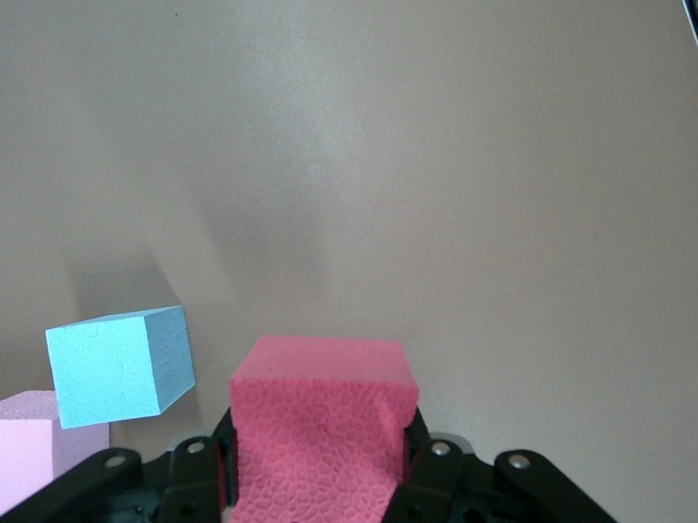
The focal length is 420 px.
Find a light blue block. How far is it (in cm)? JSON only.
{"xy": [121, 365], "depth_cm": 24.7}
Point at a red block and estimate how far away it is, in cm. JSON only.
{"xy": [322, 430], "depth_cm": 12.6}
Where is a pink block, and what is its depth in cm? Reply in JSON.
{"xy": [27, 437], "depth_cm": 24.8}
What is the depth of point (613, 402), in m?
0.314
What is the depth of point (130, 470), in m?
0.110
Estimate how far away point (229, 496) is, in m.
0.126
